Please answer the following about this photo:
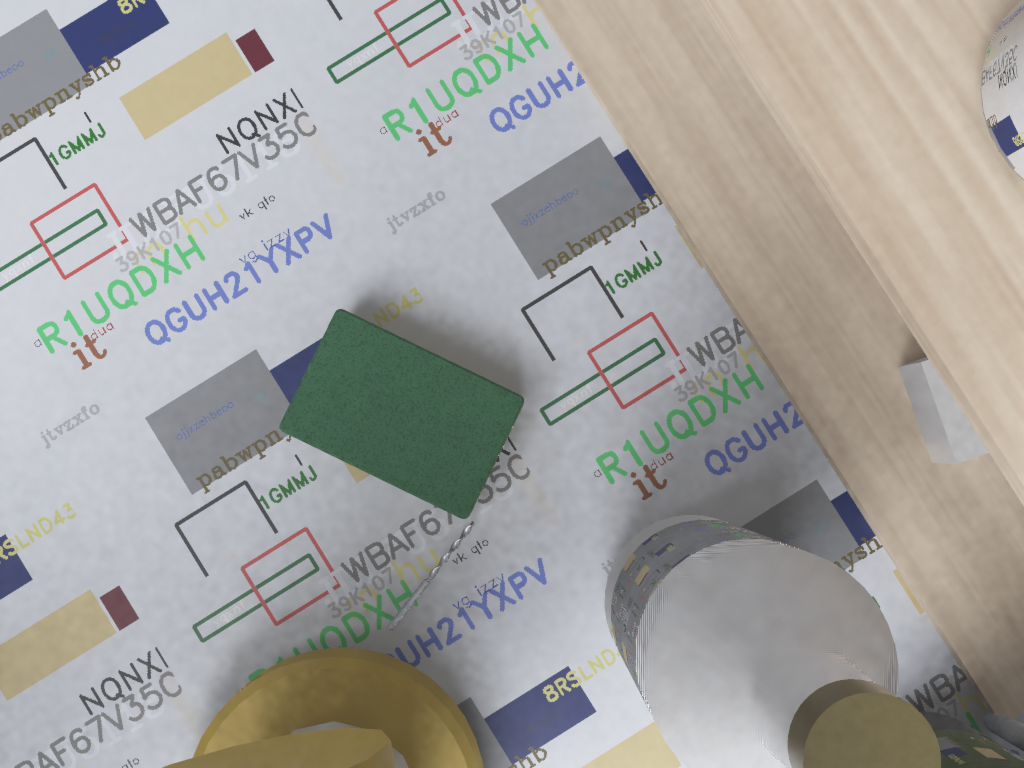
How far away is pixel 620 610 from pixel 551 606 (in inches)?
3.40

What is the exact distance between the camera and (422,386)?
571mm

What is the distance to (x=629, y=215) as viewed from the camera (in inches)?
23.91

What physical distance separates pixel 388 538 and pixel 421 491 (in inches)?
1.68

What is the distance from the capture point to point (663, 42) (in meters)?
0.600

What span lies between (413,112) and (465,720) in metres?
0.265

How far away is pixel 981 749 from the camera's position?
1.713 ft

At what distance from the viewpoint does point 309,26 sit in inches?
24.06

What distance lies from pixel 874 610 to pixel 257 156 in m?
0.341

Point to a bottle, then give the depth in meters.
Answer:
[759, 653], 0.368 meters

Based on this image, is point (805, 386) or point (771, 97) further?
point (805, 386)

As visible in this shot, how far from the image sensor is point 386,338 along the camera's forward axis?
1.877 ft

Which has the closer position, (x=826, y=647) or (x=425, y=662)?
(x=826, y=647)

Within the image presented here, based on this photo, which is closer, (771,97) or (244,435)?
(771,97)

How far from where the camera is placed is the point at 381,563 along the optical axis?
1.971ft

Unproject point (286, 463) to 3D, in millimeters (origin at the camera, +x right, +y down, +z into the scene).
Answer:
(-98, 35, 603)

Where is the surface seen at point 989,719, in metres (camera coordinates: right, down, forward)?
(0.205, 0.144, 0.592)

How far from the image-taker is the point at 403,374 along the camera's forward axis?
0.572m
